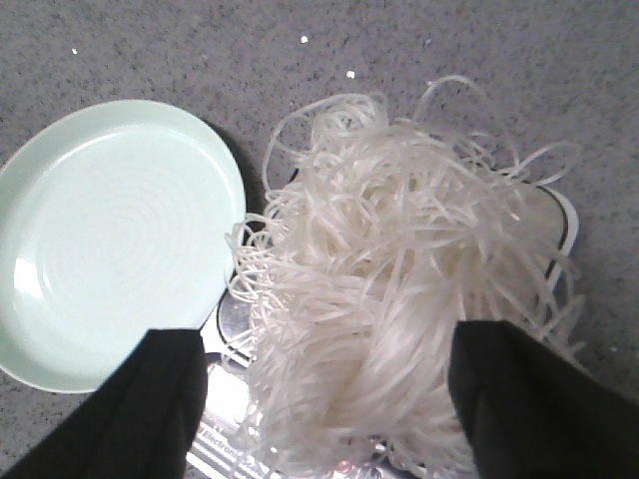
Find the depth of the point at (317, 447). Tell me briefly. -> Around 18.6 cm.
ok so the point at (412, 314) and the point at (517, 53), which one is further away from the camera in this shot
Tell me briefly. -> The point at (517, 53), I'd say.
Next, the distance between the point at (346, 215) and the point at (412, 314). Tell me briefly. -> Somewhere around 5.1 cm.
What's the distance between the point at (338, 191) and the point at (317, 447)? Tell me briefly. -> Estimated: 10.0 cm.
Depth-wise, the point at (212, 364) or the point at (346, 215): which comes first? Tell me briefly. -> The point at (346, 215), it seems.
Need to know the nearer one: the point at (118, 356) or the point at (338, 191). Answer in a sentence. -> The point at (338, 191) is closer to the camera.
